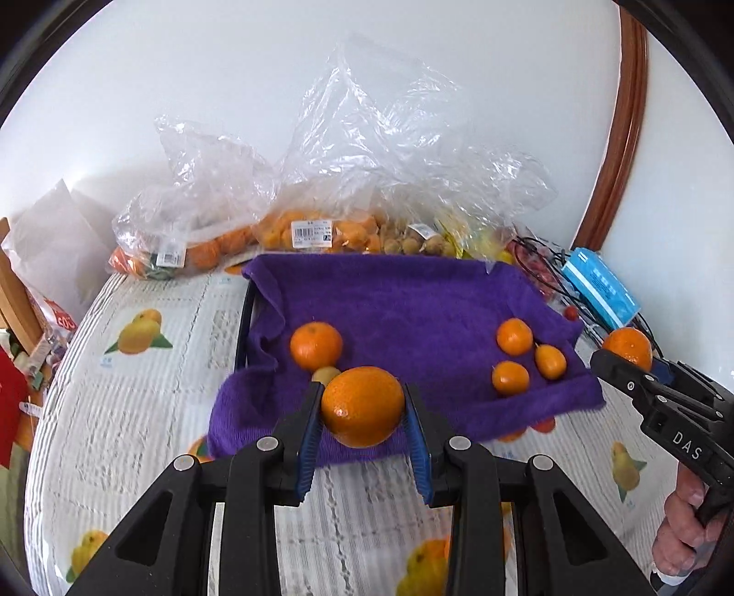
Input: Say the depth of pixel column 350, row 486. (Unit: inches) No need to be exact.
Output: Roughly 7 inches.
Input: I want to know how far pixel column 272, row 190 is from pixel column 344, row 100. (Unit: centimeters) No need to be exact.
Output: Roughly 11 centimeters.
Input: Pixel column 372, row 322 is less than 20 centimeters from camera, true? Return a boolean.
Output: False
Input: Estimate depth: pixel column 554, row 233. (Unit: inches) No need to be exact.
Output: Roughly 21 inches.
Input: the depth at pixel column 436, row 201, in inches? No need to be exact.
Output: Roughly 13 inches.
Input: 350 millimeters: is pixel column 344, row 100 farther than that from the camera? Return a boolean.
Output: False
